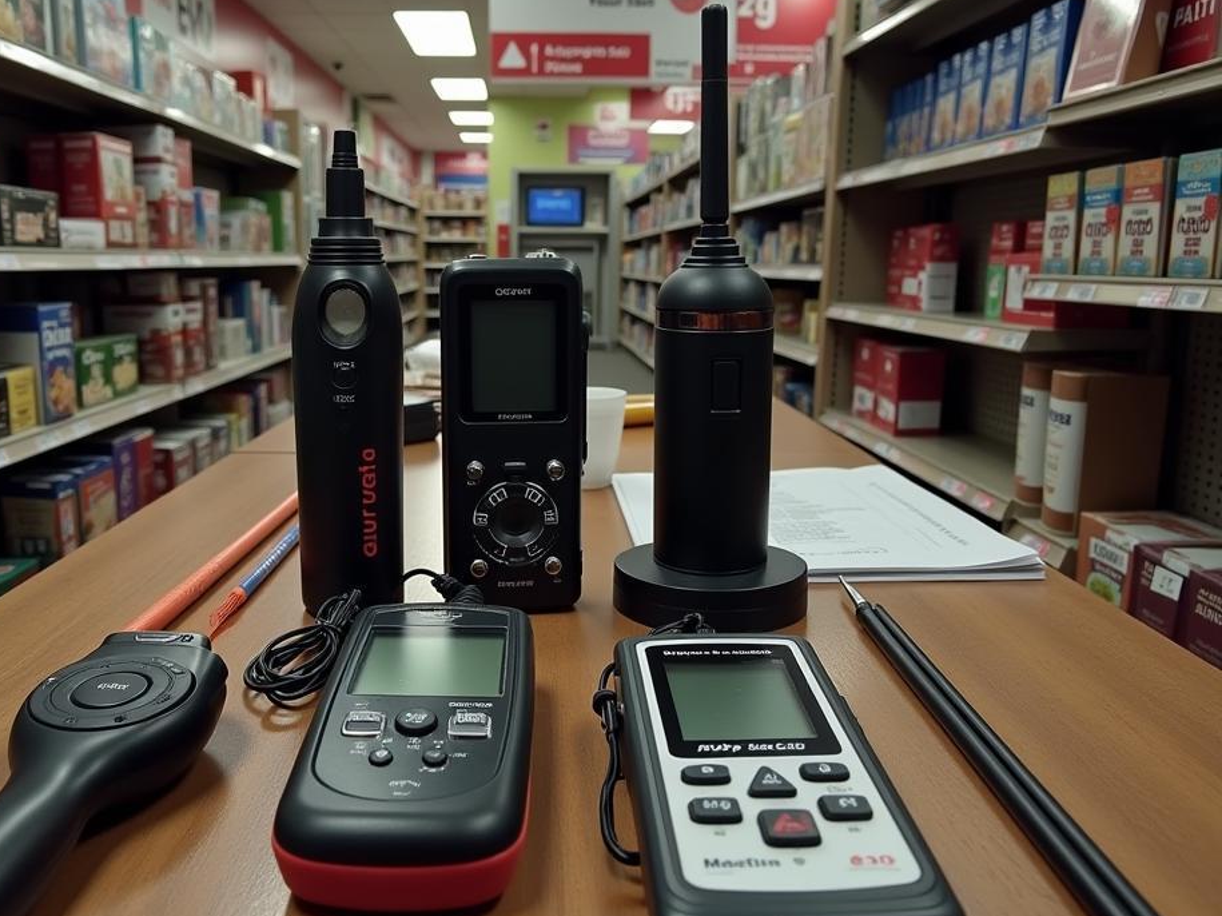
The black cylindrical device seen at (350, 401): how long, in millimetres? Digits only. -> 209
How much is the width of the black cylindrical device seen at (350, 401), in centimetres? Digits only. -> 4.7
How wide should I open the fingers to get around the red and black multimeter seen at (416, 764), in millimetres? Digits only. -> 77
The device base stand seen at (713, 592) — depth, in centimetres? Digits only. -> 60.7
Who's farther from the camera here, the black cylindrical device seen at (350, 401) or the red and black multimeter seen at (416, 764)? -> black cylindrical device
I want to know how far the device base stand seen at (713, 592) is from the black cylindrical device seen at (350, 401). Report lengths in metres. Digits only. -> 0.185
